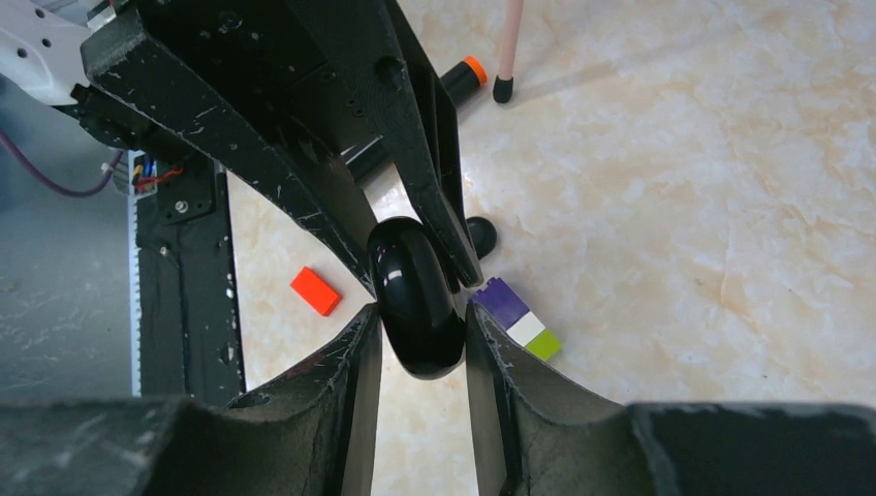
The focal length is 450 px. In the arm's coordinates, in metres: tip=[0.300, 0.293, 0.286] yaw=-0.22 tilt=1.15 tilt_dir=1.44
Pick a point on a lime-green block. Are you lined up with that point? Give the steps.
Lime-green block: at (545, 345)
Going straight down, the gripper lands at: (426, 312)
Offset right in the picture ≈ 0.052 m
Offset up in the picture ≈ 0.003 m
Picture right, in the arm's axes = (cos(yaw), sin(yaw)) = (cos(-0.22), sin(-0.22)) = (0.976, -0.218)
Picture up, in the arm's axes = (-sin(yaw), cos(yaw)) = (0.218, 0.976)
Move = offset right × picture right + offset up × picture up = 0.052 × (0.976, -0.218) + 0.003 × (0.218, 0.976) = (0.051, -0.008) m
Target = tip + move = (0.300, 0.293) + (0.051, -0.008) = (0.351, 0.285) m
Length of the move = √(0.051² + (-0.008)²) = 0.052 m
Lined up (within 0.02 m)? 0.052 ≥ 0.02, so no
